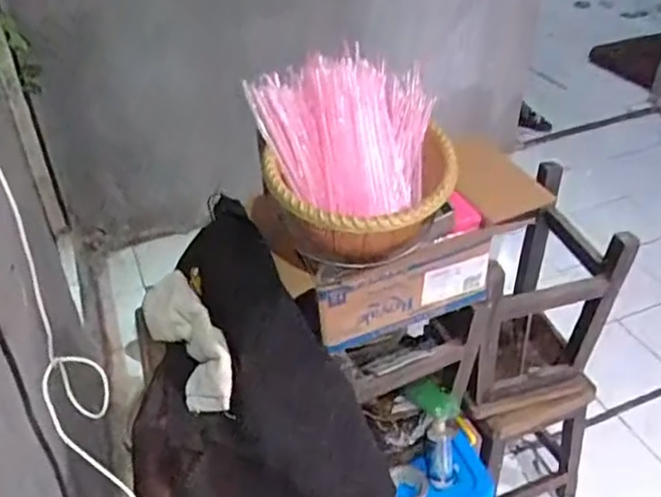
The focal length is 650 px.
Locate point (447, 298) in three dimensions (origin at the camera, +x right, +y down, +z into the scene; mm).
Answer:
(201, 86, 1121)

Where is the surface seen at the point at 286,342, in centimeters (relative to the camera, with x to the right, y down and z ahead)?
(-7.0, 15.0, 103.9)

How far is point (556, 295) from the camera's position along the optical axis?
1.274m

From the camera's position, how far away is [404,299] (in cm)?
108.1

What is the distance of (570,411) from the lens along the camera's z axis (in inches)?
58.97

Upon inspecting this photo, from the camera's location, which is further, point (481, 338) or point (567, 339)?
point (567, 339)

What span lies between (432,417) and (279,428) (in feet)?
1.228

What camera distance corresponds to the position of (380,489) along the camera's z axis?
1.236 meters

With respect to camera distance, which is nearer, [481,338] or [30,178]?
[481,338]

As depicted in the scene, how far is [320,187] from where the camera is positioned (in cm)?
89.6

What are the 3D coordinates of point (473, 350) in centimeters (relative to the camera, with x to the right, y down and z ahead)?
(27.4, 19.5, 125.1)

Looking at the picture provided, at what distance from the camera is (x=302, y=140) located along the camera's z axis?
0.879m

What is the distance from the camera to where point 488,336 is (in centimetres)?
124.8

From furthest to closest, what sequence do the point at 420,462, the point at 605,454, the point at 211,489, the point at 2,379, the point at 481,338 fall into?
the point at 605,454
the point at 420,462
the point at 481,338
the point at 211,489
the point at 2,379

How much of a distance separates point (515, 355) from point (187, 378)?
0.948 m

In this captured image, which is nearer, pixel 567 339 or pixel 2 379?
pixel 2 379

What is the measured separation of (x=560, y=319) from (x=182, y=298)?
2.502 ft

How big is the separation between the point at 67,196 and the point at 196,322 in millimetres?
1628

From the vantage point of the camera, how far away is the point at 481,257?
110.3cm

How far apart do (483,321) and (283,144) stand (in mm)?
539

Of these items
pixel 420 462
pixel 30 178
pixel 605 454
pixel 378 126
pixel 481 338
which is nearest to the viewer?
pixel 378 126

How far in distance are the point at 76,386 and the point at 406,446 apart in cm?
75.8

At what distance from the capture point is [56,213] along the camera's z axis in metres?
2.137
